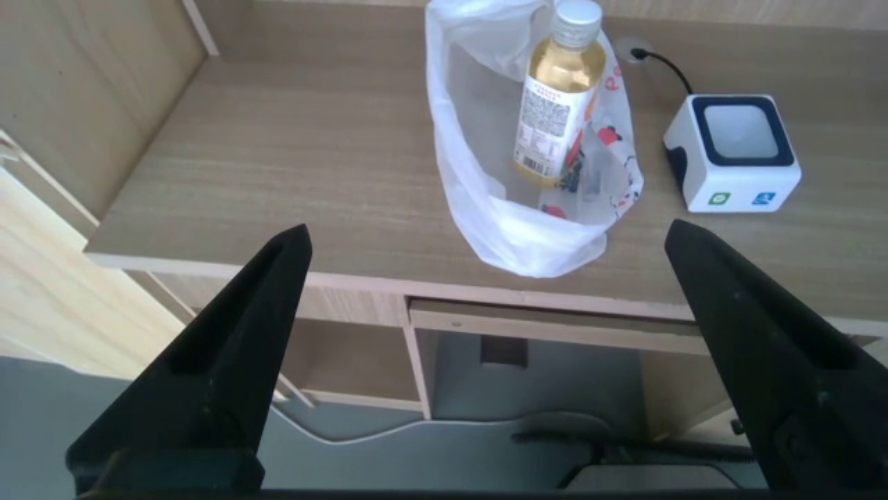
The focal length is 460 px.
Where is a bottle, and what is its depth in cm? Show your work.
Pixel: (565, 68)
Opposite edges: (524, 83), (594, 100)
Span in the image = √((594 - 524)² + (100 - 83)²) = 72 px
Physical span ≈ 6.5 cm
Distance from the camera = focal length × physical span / span in the image = 460 × 6.5 / 72 = 41.5 cm
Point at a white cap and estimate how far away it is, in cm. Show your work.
Pixel: (587, 21)
Opposite edges: (554, 24), (600, 24)
Span in the image = 600 - 554 = 46 px
Physical span ≈ 3.6 cm
Distance from the camera = focal length × physical span / span in the image = 460 × 3.6 / 46 = 36.0 cm
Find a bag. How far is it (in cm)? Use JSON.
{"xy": [532, 228], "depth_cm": 37.1}
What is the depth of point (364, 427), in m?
1.056
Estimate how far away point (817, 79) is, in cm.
61.4
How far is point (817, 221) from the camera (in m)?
0.484
